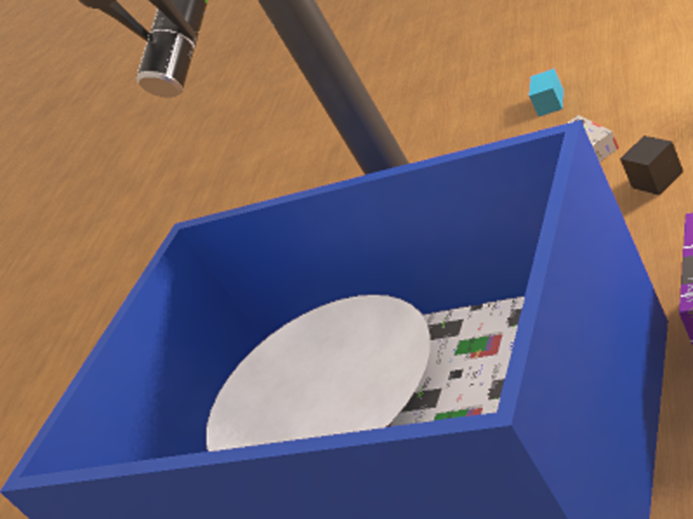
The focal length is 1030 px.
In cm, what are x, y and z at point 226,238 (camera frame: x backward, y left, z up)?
(-95.1, 10.7, 1.9)

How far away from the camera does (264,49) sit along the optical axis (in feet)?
6.352

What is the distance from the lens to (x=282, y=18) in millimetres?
860

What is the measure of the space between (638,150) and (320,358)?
0.402 m

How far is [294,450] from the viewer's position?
63.6 cm

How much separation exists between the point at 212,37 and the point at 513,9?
0.796 meters

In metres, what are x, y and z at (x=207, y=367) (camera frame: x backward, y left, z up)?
(-0.957, 0.124, -0.098)

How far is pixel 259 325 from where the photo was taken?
102.0 cm

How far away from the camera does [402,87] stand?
4.982 feet

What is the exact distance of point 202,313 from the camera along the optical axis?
0.965 metres

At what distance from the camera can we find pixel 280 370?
885mm

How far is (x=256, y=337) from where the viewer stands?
3.361ft
